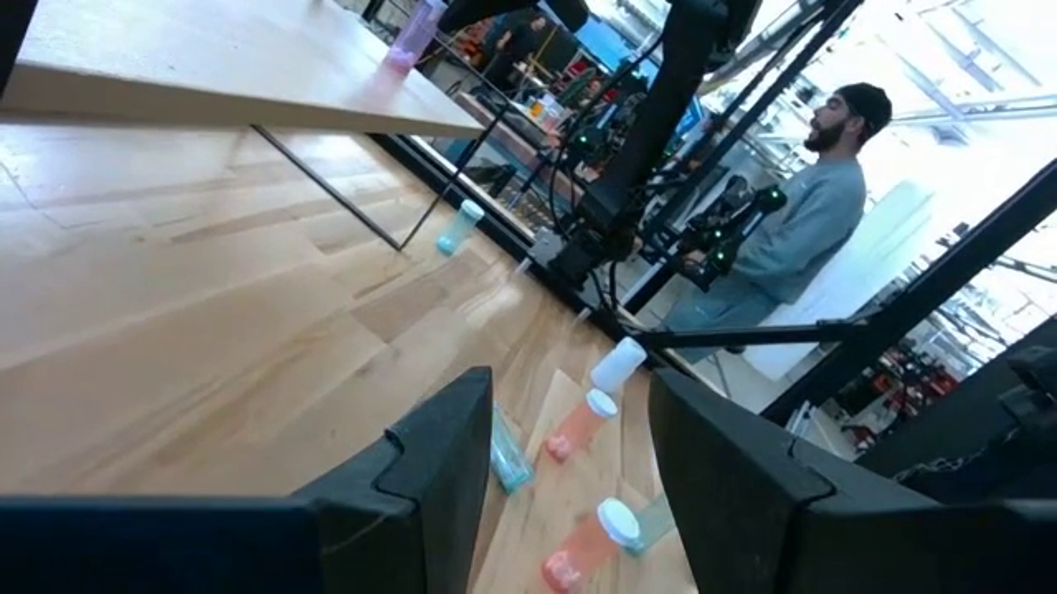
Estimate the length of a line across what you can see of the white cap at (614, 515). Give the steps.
Physical size ≈ 2.7 cm
Edge pixels: (603, 501), (633, 541)
Apparent size = √((633 - 603)² + (541 - 501)²) = 50 px
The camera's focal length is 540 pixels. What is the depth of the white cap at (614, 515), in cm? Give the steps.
Depth = focal length · physical size / apparent size = 540 · 2.7 / 50 = 29.2 cm
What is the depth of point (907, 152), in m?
3.69
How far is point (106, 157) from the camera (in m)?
0.35
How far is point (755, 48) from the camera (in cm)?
59.3
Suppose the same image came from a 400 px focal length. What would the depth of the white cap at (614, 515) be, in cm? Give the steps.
Depth = focal length · physical size / apparent size = 400 · 2.7 / 50 = 21.6 cm
